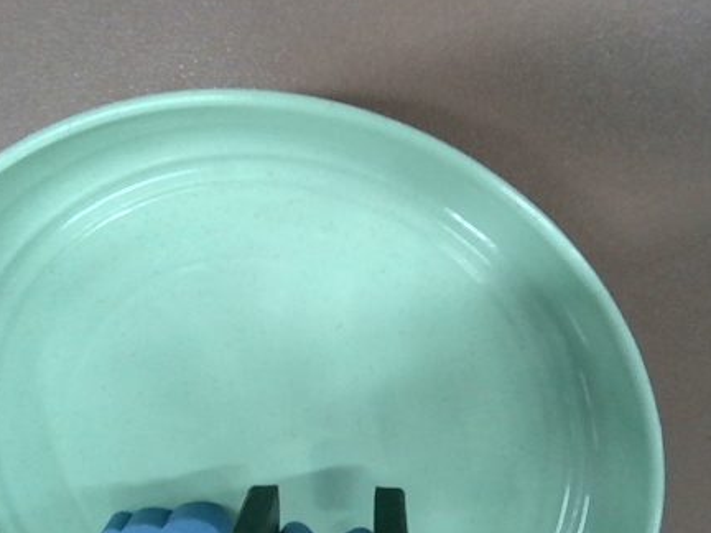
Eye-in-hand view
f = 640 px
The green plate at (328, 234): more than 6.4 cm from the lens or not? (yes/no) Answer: Yes.
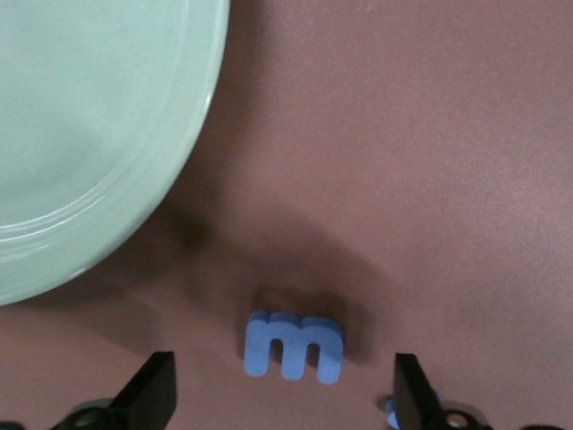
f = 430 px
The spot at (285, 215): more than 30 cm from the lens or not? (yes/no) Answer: No.
